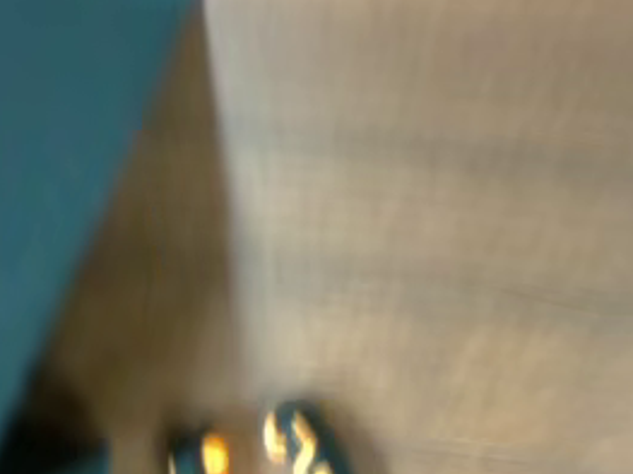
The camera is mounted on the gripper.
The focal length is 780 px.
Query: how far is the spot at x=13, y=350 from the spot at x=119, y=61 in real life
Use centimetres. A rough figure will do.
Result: roughly 11 centimetres
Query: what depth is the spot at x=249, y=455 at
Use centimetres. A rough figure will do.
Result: 28 centimetres.
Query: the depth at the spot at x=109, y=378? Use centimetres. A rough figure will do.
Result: Estimated at 29 centimetres.
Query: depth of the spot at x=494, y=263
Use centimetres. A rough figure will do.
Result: Around 26 centimetres.
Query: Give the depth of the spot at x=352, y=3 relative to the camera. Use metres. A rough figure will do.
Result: The camera is 0.28 metres from the spot at x=352, y=3.
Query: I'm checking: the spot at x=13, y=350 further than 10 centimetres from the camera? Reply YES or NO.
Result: YES
